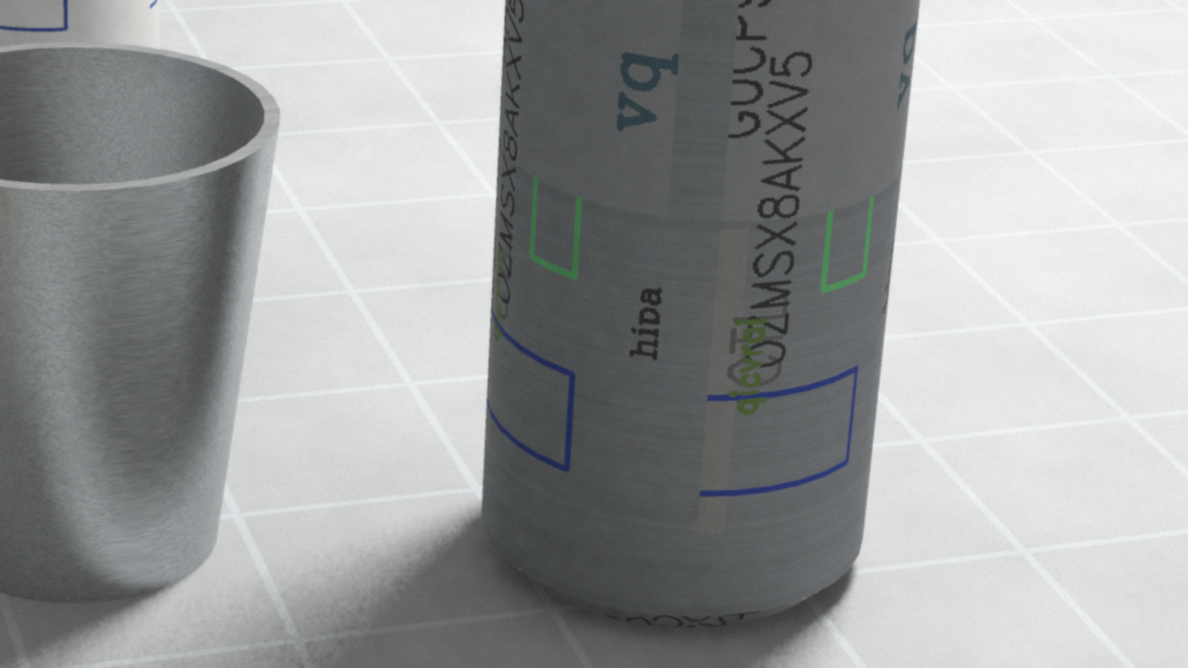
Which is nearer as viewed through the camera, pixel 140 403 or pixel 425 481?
pixel 140 403

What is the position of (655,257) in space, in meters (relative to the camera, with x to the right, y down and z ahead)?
(0.011, -0.014, 0.564)

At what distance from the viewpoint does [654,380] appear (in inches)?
22.60

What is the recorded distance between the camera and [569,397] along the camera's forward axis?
0.583 metres

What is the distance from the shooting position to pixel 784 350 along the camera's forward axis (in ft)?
1.885

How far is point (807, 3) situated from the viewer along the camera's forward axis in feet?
1.787

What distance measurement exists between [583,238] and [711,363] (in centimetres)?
3.3

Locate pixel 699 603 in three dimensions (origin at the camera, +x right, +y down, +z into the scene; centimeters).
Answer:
(2.0, 5.2, 59.4)

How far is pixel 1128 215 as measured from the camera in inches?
31.85

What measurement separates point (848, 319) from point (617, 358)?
45mm

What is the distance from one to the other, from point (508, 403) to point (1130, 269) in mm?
236

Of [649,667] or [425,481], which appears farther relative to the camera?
[425,481]

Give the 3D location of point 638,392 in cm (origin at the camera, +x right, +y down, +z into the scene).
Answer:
(0.8, 1.1, 57.6)

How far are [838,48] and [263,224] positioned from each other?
0.388ft

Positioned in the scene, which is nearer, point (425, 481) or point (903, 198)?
point (425, 481)

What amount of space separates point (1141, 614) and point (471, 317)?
0.616 feet

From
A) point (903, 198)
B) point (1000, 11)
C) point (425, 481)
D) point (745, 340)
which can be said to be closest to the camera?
point (745, 340)

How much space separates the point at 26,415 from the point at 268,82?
302 mm

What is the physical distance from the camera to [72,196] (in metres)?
0.549

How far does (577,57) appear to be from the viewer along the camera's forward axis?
55.6cm

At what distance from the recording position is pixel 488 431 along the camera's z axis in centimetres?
61.3

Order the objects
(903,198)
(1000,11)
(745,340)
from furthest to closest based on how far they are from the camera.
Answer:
1. (1000,11)
2. (903,198)
3. (745,340)

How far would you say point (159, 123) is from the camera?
619 mm
